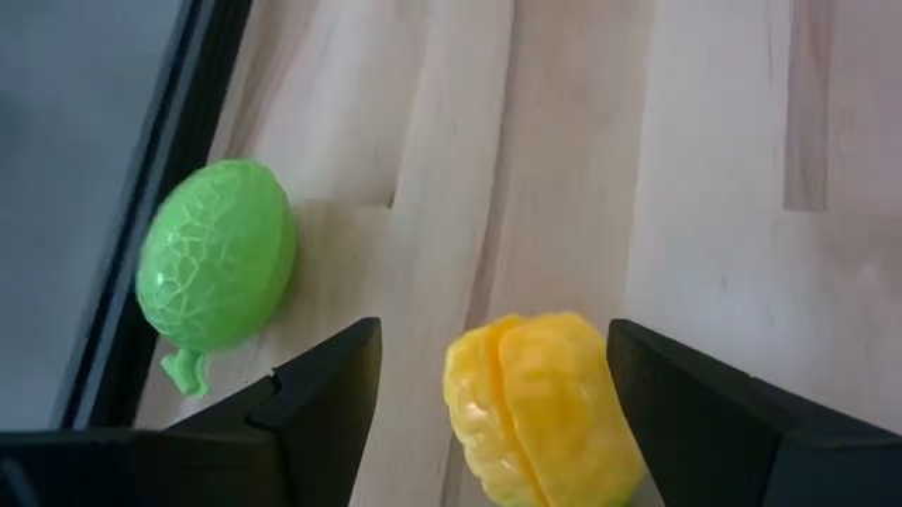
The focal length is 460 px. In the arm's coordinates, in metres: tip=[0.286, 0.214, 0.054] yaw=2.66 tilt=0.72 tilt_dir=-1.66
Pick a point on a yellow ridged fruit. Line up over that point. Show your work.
Yellow ridged fruit: pixel (543, 409)
Going straight down, the gripper lands at: (503, 340)
Gap right in the picture ≈ 0.009 m
Gap up in the picture ≈ -0.017 m
Picture right, in the arm's axes = (cos(yaw), sin(yaw)) = (cos(2.66), sin(2.66)) = (-0.886, 0.463)
Picture up, in the arm's axes = (-sin(yaw), cos(yaw)) = (-0.463, -0.886)
Move = gap right * picture right + gap up * picture up = 0.009 * (-0.886, 0.463) + (-0.017) * (-0.463, -0.886) = (0.000, 0.019) m
New position = tip + move = (0.286, 0.214) + (0.000, 0.019) = (0.286, 0.233) m
Distance to move = sqrt(0.000^2 + 0.019^2) = 0.019 m
Lined up before moving (within 0.02 m)? 0.019 < 0.02, so yes
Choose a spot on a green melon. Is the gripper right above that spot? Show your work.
Green melon: pixel (216, 257)
Going straight down, the gripper lands at: (503, 340)
Gap right in the picture ≈ -0.089 m
Gap up in the picture ≈ 0.029 m
Picture right, in the arm's axes = (cos(yaw), sin(yaw)) = (cos(2.66), sin(2.66)) = (-0.886, 0.463)
Picture up, in the arm's axes = (-sin(yaw), cos(yaw)) = (-0.463, -0.886)
Move = gap right * picture right + gap up * picture up = -0.089 * (-0.886, 0.463) + 0.029 * (-0.463, -0.886) = (0.065, -0.067) m
New position = tip + move = (0.286, 0.214) + (0.065, -0.067) = (0.351, 0.147) m
Distance to move = sqrt(0.065^2 + (-0.067)^2) = 0.093 m
Lined up (within 0.02 m)? 0.093 >= 0.02, so no
